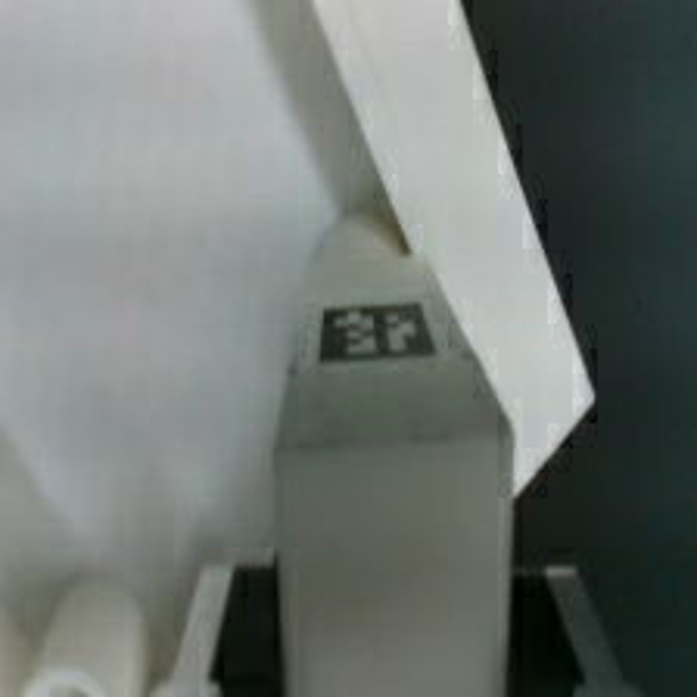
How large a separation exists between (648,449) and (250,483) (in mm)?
140

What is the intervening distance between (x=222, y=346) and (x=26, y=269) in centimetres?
5.9

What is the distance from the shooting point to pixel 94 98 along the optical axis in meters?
0.14

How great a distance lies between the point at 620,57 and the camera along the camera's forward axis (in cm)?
14.7

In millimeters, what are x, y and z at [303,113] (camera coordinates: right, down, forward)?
(-15, -38, 144)

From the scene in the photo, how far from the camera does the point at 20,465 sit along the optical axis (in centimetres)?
16.3

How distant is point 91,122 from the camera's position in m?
0.14

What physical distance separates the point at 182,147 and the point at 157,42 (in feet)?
0.06

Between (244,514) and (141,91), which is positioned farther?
(244,514)

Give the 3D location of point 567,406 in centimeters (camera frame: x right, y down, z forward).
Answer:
(5.9, 1.0, 13.6)

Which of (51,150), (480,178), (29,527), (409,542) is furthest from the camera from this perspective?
(29,527)

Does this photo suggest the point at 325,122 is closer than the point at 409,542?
No

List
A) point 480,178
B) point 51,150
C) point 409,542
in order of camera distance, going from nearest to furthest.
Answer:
point 409,542 < point 480,178 < point 51,150

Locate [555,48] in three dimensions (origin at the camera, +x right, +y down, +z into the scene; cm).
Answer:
(5.9, -4.9, 14.5)

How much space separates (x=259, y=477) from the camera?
0.17 meters

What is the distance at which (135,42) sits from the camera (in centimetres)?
13.8

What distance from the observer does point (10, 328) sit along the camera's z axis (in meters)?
0.15

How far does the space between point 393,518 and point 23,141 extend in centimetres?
13.5

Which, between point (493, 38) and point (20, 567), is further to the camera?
point (20, 567)

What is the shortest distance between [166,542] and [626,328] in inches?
6.40

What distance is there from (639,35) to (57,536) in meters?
0.21

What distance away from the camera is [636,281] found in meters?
0.16

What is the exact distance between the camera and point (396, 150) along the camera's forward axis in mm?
120
